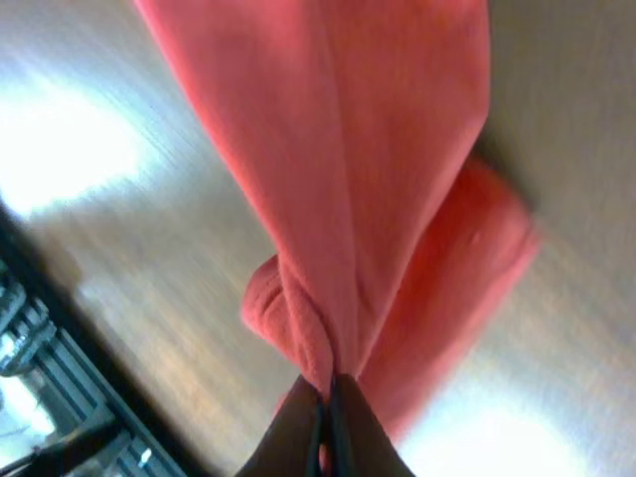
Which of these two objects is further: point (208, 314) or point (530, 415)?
point (208, 314)

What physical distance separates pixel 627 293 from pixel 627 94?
5.12 inches

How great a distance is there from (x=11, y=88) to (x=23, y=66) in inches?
1.01

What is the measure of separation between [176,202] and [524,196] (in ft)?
0.926

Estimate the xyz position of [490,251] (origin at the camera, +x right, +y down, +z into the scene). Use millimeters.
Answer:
(118, 9, 290)

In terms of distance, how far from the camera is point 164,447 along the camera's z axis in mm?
389

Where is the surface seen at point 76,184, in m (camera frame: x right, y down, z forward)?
(-0.234, -0.052, 0.418)

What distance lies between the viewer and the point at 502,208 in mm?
288

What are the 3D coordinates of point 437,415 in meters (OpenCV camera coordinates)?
(0.091, 0.134, 0.324)

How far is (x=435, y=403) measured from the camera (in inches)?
12.78

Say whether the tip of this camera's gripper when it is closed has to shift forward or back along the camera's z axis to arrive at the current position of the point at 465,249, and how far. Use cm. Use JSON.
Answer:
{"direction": "forward", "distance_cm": 19.7}

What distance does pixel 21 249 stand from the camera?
44.6 centimetres

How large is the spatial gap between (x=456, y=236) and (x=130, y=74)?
1.044 ft

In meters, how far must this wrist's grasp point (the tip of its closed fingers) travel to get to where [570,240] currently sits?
0.260

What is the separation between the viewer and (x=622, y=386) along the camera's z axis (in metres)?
0.284

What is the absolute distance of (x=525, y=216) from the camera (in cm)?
29.2

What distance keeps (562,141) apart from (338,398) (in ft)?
0.917

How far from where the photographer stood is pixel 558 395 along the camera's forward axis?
29.7 cm

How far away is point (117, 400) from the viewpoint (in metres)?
0.396

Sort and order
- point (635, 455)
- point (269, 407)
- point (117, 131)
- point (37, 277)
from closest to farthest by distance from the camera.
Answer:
point (635, 455) < point (269, 407) < point (117, 131) < point (37, 277)

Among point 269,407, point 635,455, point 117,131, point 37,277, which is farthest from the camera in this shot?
point 37,277

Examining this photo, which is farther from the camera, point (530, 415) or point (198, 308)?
point (198, 308)

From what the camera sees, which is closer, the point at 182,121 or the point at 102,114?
the point at 182,121

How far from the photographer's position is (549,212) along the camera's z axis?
0.955 feet

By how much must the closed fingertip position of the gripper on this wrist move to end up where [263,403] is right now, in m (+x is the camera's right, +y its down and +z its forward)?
(-0.048, 0.107, 0.276)

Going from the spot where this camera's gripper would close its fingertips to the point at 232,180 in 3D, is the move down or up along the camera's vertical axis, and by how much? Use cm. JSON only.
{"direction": "up", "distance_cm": 8.3}

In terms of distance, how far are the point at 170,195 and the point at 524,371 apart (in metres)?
0.320
